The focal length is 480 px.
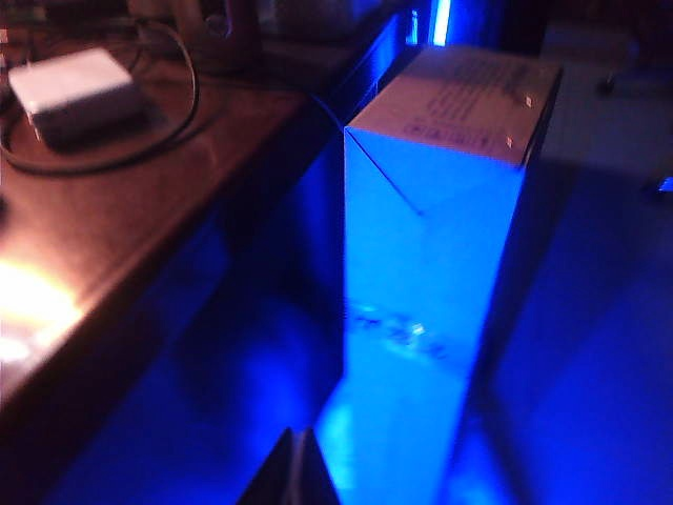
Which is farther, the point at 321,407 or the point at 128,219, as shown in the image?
the point at 321,407

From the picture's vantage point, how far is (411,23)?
24.20 inches

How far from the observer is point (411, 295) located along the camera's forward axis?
369mm

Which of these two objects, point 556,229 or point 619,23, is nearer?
point 556,229

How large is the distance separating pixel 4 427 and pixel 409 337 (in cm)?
28.1

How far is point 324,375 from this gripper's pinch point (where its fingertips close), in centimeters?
73.1

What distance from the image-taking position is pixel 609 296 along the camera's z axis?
3.922ft

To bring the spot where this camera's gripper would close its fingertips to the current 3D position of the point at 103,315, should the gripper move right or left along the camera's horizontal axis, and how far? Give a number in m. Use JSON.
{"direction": "left", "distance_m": 0.111}

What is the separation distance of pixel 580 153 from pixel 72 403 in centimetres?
183.0

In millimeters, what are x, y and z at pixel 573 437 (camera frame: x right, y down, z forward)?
(445, 359, 926)

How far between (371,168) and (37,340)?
208mm

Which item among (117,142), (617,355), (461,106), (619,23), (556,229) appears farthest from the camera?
(619,23)

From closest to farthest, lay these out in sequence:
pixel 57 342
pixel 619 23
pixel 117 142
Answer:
pixel 57 342 → pixel 117 142 → pixel 619 23

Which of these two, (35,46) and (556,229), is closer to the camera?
(35,46)

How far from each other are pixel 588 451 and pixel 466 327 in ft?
2.379

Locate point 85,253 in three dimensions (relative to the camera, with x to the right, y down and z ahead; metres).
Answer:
(-0.144, 0.001, 0.269)

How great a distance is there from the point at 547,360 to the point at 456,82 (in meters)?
0.874

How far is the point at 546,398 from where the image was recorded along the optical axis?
38.89 inches

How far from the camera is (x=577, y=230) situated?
1.391 m

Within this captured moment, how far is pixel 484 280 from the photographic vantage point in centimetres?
32.9

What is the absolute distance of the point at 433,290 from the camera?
35.5 cm

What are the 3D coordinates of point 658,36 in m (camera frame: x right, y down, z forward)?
(1.490, -1.011, 2.246)

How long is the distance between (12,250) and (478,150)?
273 millimetres

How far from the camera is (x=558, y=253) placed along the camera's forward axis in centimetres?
132.1

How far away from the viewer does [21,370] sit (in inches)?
8.42

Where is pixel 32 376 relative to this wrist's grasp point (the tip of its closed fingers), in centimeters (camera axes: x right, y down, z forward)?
(-12.9, 1.9, 11.8)

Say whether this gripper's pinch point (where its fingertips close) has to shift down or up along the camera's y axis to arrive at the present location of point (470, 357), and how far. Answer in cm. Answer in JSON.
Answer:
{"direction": "down", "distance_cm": 4.8}
